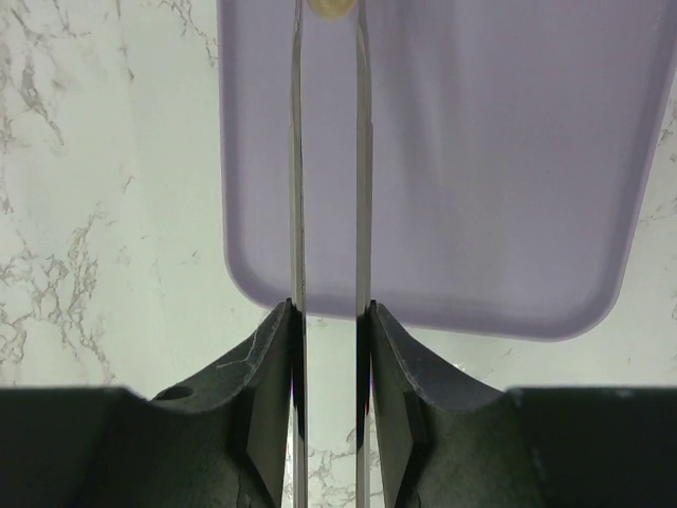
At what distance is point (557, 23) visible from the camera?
19.8cm

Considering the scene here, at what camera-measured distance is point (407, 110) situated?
0.725 feet

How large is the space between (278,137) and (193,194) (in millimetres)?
68

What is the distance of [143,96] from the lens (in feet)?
0.814

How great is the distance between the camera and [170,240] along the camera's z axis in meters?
0.271

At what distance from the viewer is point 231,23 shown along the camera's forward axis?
0.226 metres

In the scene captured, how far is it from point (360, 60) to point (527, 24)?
8.3cm

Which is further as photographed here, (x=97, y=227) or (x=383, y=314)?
(x=97, y=227)

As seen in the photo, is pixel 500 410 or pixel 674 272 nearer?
pixel 500 410

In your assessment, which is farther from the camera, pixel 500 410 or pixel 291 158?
pixel 291 158

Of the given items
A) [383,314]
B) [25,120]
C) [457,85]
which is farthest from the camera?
[25,120]

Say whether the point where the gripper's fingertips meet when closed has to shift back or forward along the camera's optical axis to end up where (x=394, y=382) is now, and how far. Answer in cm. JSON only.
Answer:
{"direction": "back", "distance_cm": 6.2}

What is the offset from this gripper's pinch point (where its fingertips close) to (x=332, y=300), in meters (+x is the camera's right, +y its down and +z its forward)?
(-0.001, 0.007, 0.110)

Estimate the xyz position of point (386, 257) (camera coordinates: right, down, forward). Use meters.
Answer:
(0.030, 0.002, 0.245)

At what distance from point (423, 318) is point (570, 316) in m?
0.082

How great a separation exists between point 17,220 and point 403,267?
0.886 ft

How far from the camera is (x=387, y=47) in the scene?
0.214 meters

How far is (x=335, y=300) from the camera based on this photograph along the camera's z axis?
25.9cm

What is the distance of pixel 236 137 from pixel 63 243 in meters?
0.152

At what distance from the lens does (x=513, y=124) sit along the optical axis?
0.213 metres

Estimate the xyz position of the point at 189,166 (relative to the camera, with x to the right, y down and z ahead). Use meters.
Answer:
(-0.091, -0.054, 0.254)

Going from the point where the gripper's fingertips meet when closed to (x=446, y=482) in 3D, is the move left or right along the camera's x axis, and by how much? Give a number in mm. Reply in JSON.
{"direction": "right", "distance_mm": 17}

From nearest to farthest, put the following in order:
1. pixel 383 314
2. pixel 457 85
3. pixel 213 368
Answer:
1. pixel 213 368
2. pixel 383 314
3. pixel 457 85

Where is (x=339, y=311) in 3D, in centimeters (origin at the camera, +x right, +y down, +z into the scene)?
(0.2, 3.6, 26.1)

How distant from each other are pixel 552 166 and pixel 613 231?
4.8 cm

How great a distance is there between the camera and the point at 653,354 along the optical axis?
0.770 feet

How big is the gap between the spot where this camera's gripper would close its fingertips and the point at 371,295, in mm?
107
